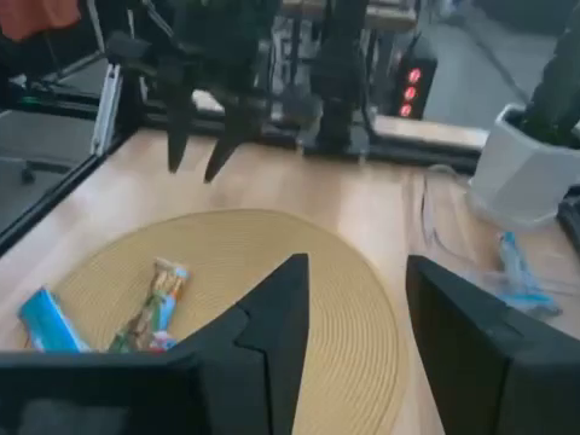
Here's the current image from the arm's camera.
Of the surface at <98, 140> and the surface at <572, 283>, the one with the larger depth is the surface at <98, 140>.
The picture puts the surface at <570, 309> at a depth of 43.8 cm.
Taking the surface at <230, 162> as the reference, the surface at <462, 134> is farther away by 10.7 cm.
